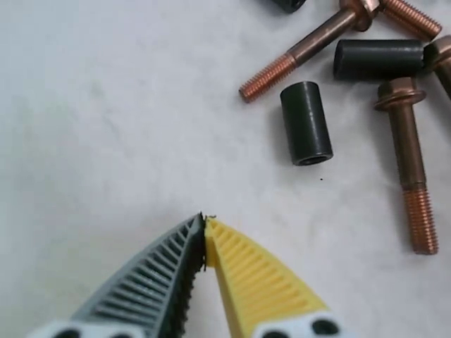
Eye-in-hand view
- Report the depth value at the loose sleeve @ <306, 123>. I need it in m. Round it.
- 0.14 m.
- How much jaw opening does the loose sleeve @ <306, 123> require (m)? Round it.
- 0.02 m.
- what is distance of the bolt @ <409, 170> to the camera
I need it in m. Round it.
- 0.14 m.
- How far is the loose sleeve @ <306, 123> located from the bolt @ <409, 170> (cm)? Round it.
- 5 cm.
